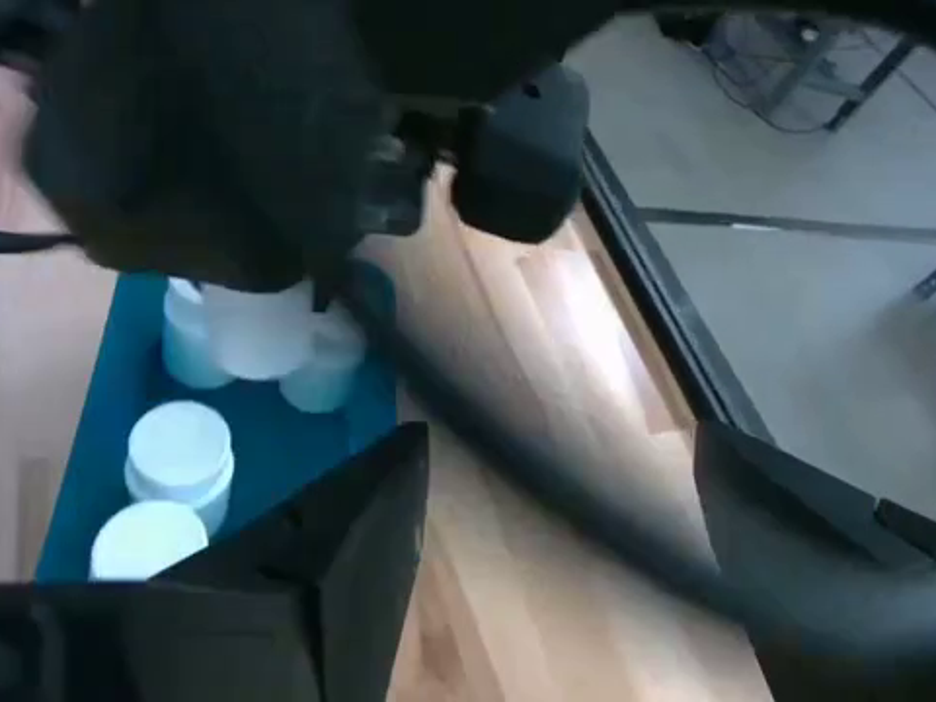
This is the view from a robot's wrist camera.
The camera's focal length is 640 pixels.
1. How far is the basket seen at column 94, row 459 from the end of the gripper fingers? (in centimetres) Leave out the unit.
22.7
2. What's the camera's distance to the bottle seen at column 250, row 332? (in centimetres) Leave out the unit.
23.1
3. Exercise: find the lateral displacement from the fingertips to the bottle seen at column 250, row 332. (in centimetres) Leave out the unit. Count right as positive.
-10.7
